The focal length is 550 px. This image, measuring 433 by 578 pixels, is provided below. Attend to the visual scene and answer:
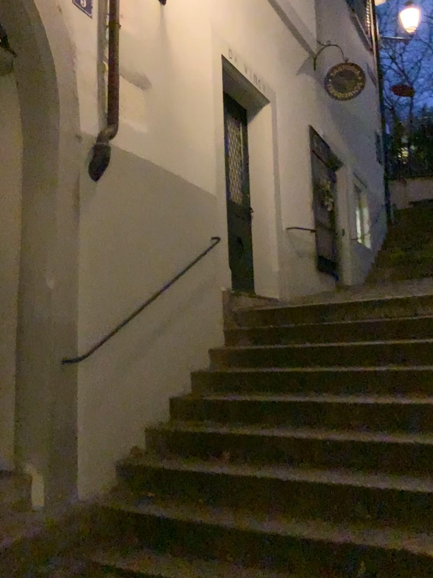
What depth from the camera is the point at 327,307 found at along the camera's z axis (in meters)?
4.85

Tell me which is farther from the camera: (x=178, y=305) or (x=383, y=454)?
(x=178, y=305)

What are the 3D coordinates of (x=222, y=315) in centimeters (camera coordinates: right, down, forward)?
(5, 24, 496)

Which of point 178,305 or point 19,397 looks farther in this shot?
point 178,305

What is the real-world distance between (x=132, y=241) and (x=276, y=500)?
1924 millimetres

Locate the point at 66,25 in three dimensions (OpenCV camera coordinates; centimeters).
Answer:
(-95, -166, 338)

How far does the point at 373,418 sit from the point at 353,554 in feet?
3.24

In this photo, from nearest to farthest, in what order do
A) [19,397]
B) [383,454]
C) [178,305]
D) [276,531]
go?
[276,531] → [383,454] → [19,397] → [178,305]

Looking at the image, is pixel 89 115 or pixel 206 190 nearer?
pixel 89 115

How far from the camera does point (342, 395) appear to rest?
3670 mm

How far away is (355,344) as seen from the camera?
4.21 metres

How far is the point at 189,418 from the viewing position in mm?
3886

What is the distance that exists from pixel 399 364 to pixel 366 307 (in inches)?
34.3

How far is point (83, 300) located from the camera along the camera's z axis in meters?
3.41

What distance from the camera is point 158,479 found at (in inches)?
133

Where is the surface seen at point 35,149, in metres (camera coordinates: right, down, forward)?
(-1.13, -0.87, 3.37)

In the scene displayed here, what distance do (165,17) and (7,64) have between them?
1692mm

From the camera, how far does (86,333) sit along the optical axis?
340 centimetres

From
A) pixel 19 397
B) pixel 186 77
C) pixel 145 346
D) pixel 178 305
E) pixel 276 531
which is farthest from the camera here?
pixel 186 77

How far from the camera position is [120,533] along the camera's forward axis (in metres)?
3.01

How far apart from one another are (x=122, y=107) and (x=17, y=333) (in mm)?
1731

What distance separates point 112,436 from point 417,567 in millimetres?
1898

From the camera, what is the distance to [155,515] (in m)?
3.08
